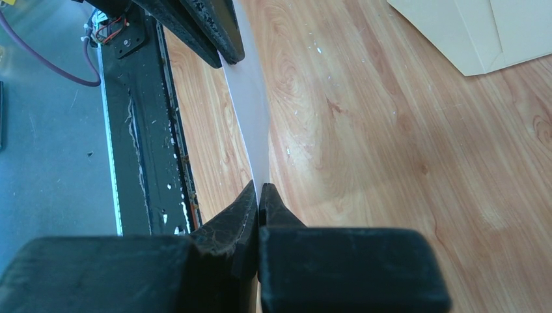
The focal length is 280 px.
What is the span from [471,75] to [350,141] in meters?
0.126

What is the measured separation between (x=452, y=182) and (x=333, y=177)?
0.110 meters

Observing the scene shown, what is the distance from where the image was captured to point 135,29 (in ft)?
1.524

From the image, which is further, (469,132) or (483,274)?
(469,132)

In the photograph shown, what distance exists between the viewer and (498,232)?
235 mm

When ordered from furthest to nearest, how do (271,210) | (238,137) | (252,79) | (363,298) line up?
(238,137) → (252,79) → (271,210) → (363,298)

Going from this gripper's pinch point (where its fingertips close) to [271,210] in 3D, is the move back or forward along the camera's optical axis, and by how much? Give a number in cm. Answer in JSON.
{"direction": "back", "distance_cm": 5.0}

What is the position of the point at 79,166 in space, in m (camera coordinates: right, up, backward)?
(-0.329, -0.020, -0.471)

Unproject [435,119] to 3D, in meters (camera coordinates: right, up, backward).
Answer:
(0.158, 0.035, -0.269)

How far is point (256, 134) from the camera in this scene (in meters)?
0.147

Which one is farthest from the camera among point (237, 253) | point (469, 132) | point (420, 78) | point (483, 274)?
point (420, 78)

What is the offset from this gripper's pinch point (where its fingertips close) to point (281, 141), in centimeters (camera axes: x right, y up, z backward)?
(1.6, 3.3, -18.1)

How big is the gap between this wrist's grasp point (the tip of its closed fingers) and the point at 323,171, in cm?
16.7

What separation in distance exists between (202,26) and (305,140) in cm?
22.6

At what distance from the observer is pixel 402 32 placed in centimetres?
29.5

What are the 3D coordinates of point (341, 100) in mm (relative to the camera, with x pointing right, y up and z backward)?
(76, 60, -309)

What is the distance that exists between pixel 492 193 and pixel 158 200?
0.384 meters

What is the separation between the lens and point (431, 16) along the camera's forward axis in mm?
283

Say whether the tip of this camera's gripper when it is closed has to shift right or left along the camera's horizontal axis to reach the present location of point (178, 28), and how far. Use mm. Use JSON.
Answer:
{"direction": "left", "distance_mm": 29}

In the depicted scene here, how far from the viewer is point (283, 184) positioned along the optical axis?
1.051ft

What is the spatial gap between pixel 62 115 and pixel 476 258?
0.652 meters

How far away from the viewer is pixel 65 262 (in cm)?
3.2

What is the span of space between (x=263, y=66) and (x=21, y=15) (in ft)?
2.224

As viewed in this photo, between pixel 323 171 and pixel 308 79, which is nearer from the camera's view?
pixel 323 171

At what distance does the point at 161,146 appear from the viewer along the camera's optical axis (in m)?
0.406

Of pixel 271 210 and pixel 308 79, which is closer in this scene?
pixel 271 210

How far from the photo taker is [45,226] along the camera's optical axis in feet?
1.577
